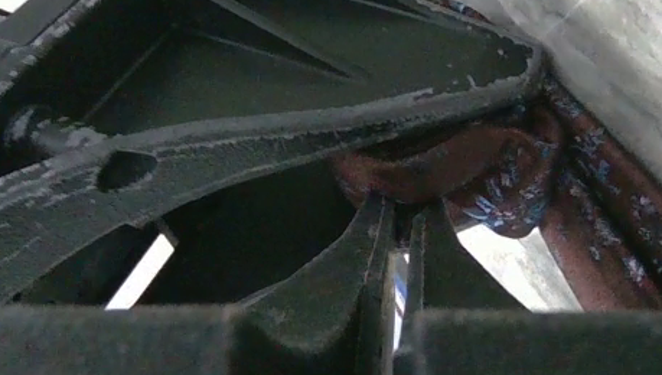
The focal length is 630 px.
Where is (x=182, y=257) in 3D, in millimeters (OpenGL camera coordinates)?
(-36, -17, -169)

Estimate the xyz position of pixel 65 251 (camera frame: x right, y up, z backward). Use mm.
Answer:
(-44, -10, -115)

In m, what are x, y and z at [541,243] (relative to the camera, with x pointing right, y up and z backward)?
(0.060, -0.016, -0.174)

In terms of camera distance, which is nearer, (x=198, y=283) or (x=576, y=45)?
(x=576, y=45)

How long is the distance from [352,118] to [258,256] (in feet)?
0.196

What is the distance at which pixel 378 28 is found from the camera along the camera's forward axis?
0.428 ft

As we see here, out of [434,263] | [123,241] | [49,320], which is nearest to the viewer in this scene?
[49,320]

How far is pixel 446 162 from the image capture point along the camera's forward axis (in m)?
0.126

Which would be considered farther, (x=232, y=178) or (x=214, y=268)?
(x=214, y=268)

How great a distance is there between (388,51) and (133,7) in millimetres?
51

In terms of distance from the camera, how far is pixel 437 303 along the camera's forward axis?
81mm

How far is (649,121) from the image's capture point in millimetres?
103

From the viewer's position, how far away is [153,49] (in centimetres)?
13.4

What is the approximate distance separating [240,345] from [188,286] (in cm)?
13.1

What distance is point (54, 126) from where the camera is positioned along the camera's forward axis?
113 mm

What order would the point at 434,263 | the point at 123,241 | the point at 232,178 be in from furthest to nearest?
the point at 123,241
the point at 232,178
the point at 434,263

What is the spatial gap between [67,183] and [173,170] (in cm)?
1.6

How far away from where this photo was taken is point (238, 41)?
0.132 m

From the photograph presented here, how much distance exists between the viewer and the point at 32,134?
11.3 cm

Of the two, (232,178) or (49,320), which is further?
(232,178)

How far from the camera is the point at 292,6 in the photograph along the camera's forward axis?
13.7cm

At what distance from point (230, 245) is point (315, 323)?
0.312 ft
